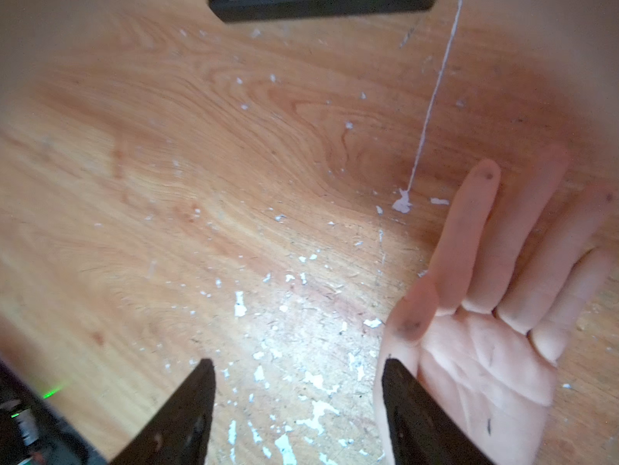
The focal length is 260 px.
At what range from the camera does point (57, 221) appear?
0.262 m

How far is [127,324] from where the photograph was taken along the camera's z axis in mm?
246

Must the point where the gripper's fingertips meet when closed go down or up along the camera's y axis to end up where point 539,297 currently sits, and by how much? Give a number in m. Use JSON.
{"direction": "up", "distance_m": 0.018}

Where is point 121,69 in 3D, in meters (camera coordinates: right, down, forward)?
(-0.166, -0.134, 0.220)

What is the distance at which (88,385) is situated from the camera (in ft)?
0.889

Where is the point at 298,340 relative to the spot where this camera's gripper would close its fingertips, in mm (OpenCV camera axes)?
(-5, 26, 99)

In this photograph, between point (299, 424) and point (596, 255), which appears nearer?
point (596, 255)

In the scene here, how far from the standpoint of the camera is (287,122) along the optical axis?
0.182 m

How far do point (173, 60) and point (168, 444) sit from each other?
0.239 m

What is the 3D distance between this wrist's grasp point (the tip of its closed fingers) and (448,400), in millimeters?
91

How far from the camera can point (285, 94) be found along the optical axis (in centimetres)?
18.0

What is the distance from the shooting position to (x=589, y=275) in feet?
0.451

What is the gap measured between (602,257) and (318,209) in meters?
0.151

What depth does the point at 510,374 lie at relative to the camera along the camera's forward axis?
0.134 m

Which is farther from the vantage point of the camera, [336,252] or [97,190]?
[97,190]

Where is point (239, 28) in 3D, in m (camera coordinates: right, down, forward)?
(-0.051, -0.139, 0.185)

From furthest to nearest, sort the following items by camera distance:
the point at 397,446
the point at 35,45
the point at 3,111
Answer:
the point at 3,111, the point at 35,45, the point at 397,446

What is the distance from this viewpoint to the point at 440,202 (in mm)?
160

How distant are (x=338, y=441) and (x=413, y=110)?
8.59 inches

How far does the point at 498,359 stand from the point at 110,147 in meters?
0.324

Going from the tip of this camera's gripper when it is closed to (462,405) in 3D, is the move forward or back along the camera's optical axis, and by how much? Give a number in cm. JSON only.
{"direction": "forward", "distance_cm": 4.1}

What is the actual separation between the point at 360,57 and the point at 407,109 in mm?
43

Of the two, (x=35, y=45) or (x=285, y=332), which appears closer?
(x=285, y=332)

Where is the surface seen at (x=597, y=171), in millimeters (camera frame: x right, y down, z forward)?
(147, -29, 138)

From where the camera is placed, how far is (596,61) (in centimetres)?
13.4

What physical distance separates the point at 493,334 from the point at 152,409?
29.0cm

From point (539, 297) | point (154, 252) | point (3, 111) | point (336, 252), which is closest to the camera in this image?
point (539, 297)
